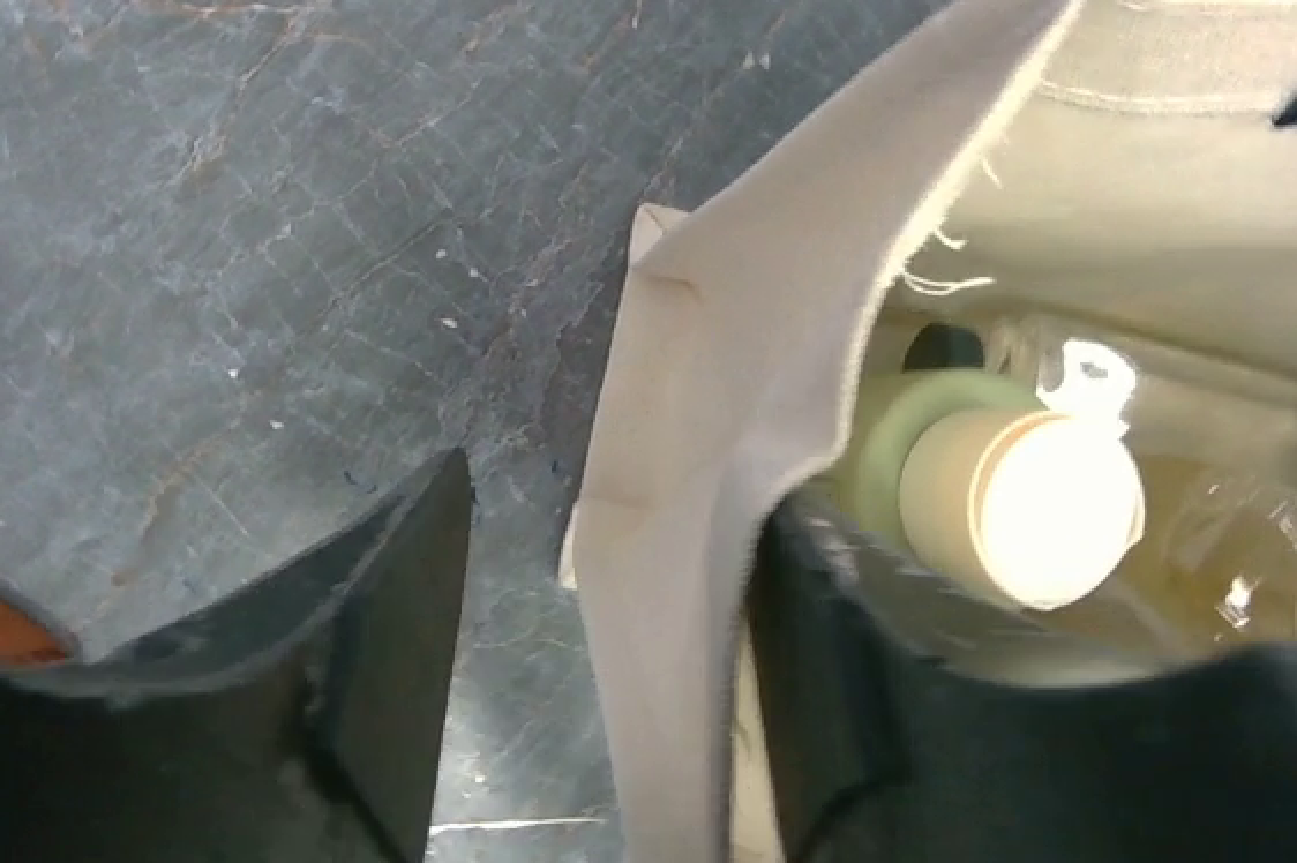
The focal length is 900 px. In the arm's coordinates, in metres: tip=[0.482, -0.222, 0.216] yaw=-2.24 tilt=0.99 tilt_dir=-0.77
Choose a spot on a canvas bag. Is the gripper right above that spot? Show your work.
Canvas bag: pixel (1074, 121)
Going straight down, the gripper lands at: (525, 447)
Error right in the image ~ 0.077 m
Error up in the image ~ 0.056 m
Image right, in the arm's axes = (cos(yaw), sin(yaw)) = (cos(-2.24), sin(-2.24)) = (-0.620, -0.784)
Image up, in the arm's axes = (-sin(yaw), cos(yaw)) = (0.784, -0.620)
Move = error right * image right + error up * image up = 0.077 * (-0.620, -0.784) + 0.056 * (0.784, -0.620) = (-0.004, -0.095) m
Goal = tip + move = (0.482, -0.222) + (-0.004, -0.095) = (0.478, -0.317) m
Distance to move = sqrt((-0.004)**2 + (-0.095)**2) = 0.095 m
Lined up (within 0.02 m)? 0.095 >= 0.02, so no
